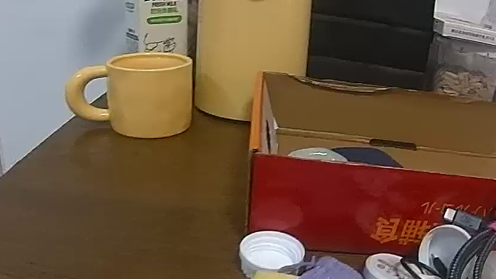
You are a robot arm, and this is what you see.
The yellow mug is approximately 14.3 cm in width.
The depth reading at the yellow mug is 45.9 cm.
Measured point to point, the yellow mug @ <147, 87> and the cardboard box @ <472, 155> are 39.2 cm apart.
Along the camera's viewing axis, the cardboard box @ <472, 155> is 48.1 cm out.
